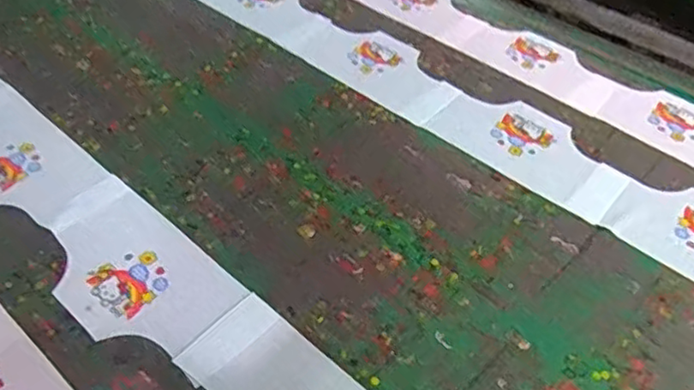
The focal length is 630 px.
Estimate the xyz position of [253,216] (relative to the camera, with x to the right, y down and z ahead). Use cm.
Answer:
(-11.6, 2.6, 76.8)

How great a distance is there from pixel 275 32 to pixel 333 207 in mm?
411

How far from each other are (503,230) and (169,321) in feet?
1.337

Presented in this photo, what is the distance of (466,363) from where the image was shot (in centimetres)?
65.1

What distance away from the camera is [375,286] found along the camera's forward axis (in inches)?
27.88

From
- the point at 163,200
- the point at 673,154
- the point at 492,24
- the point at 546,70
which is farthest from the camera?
the point at 492,24

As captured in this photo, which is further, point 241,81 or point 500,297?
point 241,81

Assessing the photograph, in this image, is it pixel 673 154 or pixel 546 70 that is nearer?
pixel 673 154

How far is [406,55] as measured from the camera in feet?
3.304

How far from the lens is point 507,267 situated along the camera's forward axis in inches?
29.03

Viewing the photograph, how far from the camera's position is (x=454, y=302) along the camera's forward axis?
0.702m

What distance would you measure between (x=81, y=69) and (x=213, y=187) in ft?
1.077

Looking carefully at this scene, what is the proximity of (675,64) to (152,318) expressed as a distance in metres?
0.907

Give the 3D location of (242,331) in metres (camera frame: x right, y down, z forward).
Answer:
(-0.109, 0.142, 0.653)

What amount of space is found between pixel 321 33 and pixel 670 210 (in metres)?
0.581

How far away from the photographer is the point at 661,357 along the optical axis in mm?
669

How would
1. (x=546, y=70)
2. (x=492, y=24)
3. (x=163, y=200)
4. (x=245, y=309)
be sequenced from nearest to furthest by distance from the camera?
(x=245, y=309)
(x=163, y=200)
(x=546, y=70)
(x=492, y=24)

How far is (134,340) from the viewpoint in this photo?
63.5cm

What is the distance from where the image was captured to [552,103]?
94.5 cm

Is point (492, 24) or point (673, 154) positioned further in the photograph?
point (492, 24)

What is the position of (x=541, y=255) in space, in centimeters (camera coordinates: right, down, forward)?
(23.0, 7.1, 75.5)

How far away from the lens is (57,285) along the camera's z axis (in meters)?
0.675

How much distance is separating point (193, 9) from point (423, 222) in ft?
1.939
